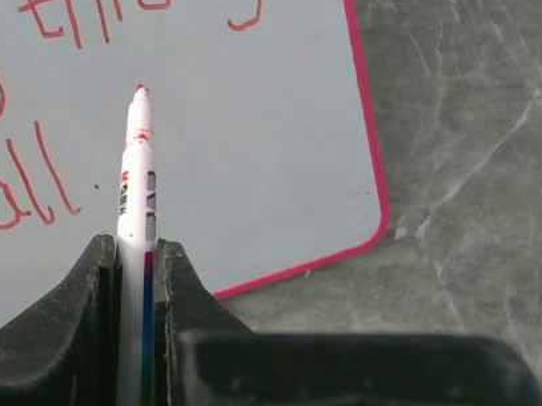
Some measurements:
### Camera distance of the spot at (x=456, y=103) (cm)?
About 50.9 cm.

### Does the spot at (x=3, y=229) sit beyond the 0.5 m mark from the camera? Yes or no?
No.

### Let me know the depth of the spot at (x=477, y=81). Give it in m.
About 0.521 m.

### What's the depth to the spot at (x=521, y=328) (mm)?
About 418 mm.

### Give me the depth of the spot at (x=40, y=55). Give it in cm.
About 30.7 cm.

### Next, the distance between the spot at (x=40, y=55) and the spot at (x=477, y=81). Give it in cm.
About 36.9 cm.

